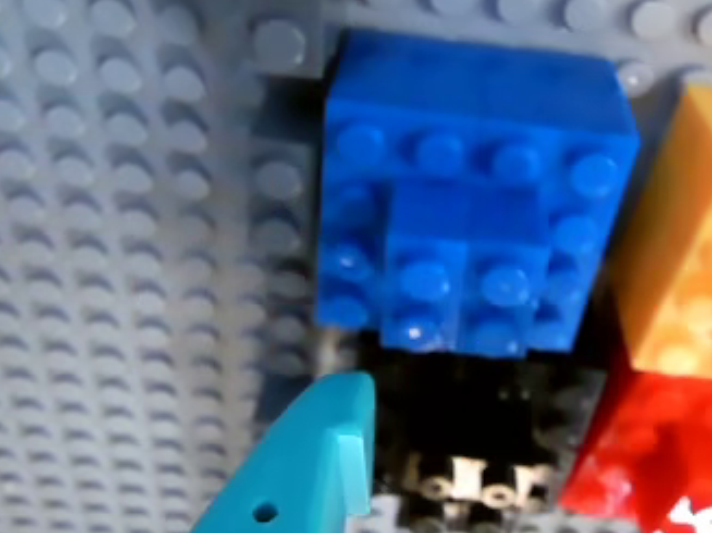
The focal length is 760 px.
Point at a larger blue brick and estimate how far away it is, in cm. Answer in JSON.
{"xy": [523, 135], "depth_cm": 7.5}
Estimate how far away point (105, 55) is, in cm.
9.2
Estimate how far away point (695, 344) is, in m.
0.088
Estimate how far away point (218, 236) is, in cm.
10.7
